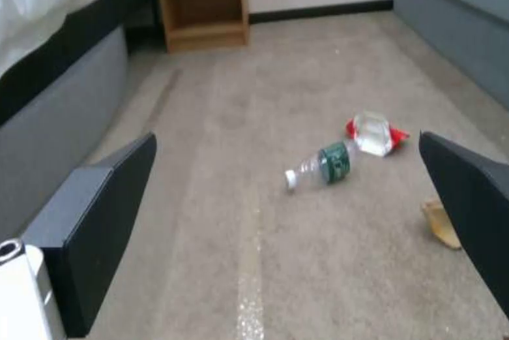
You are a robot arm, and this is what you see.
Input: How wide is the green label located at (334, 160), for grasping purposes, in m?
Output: 0.068 m
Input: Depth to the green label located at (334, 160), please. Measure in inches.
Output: 28.4 in
